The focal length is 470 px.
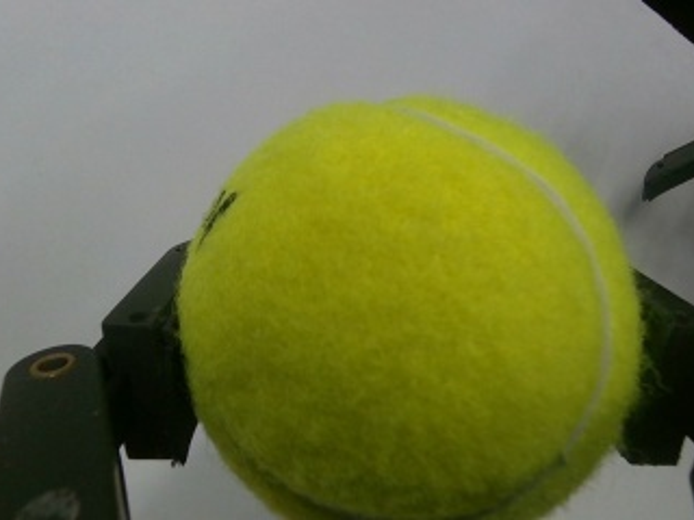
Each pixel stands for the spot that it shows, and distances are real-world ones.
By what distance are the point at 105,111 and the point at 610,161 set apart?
0.970 ft

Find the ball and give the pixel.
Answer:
(404, 315)

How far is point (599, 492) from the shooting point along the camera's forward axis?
231 mm

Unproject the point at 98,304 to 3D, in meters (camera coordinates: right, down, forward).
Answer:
(-0.099, 0.018, 0.185)

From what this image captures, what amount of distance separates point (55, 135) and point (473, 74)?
0.233m

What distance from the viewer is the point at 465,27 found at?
0.991 ft

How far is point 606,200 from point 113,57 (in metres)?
0.288

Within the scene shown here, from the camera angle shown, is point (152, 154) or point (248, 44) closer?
point (152, 154)

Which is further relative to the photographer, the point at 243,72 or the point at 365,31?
the point at 365,31

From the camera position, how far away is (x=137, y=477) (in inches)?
6.71

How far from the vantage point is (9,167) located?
18.9cm

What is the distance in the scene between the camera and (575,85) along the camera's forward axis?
1.043 feet

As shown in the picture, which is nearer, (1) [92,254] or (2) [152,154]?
(1) [92,254]

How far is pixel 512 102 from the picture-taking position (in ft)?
0.967

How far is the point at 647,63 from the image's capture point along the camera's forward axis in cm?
34.9

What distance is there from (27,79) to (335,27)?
159mm

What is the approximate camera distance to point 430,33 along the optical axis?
0.290 metres

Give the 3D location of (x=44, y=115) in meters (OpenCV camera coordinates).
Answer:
(-0.132, -0.063, 0.200)
